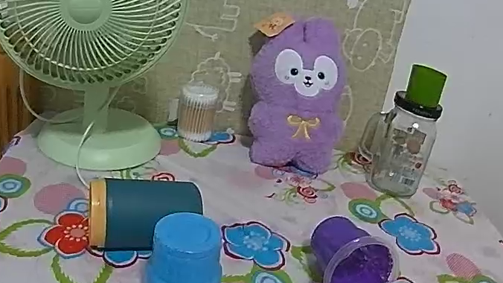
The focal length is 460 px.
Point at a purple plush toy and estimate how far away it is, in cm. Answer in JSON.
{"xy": [298, 98], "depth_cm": 61.2}
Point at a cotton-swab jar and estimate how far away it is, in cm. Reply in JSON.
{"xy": [199, 113], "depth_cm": 67.8}
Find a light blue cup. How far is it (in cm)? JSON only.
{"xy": [183, 273], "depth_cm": 34.2}
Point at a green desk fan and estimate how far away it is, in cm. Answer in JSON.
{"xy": [90, 31], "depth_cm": 45.3}
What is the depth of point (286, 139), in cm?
62.7
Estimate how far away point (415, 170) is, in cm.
59.8
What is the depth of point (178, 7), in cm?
48.2
